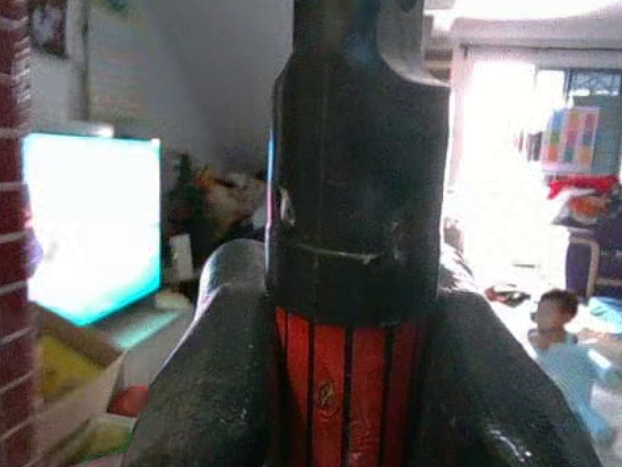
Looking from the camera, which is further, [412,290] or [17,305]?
[17,305]

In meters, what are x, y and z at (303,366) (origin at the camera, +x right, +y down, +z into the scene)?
(-0.001, 0.017, 0.070)

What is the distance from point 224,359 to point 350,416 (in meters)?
0.020

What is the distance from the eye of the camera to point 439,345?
0.226 ft

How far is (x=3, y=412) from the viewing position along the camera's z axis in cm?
50.6

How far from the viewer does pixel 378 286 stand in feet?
0.215

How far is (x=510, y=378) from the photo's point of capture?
0.200ft

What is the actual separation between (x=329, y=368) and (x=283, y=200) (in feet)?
0.073

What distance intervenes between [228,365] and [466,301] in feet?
0.108

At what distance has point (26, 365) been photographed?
1.756 feet

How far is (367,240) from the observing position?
0.064 metres

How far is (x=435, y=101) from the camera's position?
0.064m

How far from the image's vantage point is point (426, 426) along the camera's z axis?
67 mm

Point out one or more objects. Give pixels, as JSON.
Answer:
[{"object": "person", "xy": [571, 350]}]

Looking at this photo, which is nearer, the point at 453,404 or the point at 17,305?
the point at 453,404

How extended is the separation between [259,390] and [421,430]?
23mm

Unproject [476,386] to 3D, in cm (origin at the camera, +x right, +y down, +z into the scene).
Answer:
(1.9, 1.7, 6.1)
